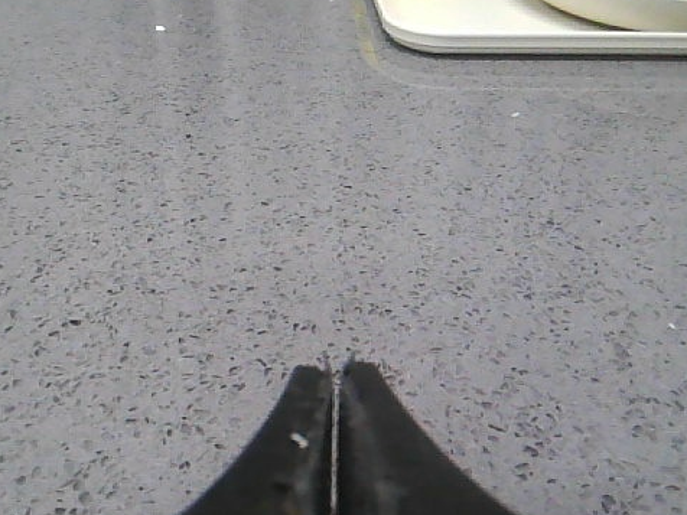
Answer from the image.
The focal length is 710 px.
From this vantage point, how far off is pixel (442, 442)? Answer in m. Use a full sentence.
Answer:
The distance between the lens and pixel (442, 442) is 0.170 m.
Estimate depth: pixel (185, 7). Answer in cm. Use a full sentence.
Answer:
The depth of pixel (185, 7) is 45.3 cm.
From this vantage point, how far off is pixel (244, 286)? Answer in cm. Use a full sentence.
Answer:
From the viewpoint of this photo, pixel (244, 286) is 21.7 cm away.
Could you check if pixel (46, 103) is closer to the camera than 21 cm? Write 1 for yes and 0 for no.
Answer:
0
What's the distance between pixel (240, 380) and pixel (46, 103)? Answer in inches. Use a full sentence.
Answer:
The 3D distance between pixel (240, 380) and pixel (46, 103) comes to 8.0 in.
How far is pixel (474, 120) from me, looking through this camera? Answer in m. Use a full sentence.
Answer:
The estimated depth of pixel (474, 120) from the camera is 0.324 m.
